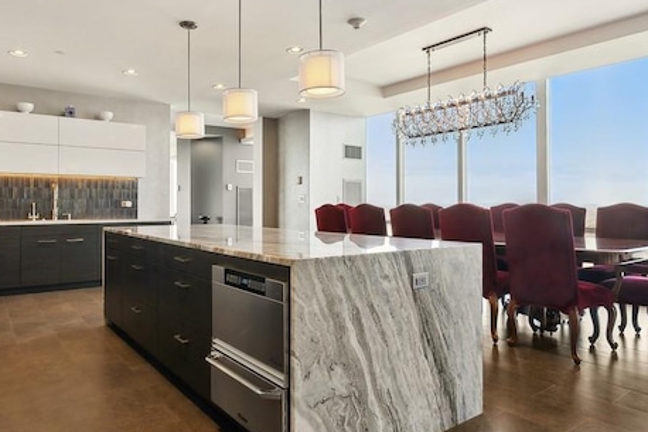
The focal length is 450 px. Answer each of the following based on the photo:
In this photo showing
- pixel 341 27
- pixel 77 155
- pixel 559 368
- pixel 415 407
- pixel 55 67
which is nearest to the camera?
pixel 415 407

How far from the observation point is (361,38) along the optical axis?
4.24m

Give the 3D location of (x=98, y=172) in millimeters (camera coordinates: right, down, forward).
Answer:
(-3014, -584, 5740)

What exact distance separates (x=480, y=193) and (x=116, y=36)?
5468 mm

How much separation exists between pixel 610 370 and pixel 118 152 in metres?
5.69

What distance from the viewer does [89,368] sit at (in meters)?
2.89

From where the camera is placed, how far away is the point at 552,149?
248 inches

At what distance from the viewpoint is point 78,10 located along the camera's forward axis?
3339 mm

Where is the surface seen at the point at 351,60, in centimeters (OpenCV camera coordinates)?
(33, -198, 576)

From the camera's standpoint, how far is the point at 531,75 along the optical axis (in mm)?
5961

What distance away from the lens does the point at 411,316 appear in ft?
6.88

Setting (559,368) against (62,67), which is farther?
(62,67)

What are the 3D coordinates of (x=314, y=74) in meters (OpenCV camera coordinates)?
(-0.06, -0.85, 2.69)

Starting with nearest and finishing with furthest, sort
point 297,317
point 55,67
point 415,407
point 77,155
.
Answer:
point 297,317, point 415,407, point 55,67, point 77,155

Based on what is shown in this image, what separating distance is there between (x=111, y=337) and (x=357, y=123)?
591cm

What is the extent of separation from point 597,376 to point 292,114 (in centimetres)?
598

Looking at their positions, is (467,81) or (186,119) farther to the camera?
(467,81)

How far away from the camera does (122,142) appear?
19.4 ft

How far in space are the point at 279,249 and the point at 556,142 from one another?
5.45 metres

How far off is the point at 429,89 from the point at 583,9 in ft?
6.98

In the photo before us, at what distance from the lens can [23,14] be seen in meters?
3.35

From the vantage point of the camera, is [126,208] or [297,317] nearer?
[297,317]

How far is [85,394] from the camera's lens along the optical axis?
8.22 ft
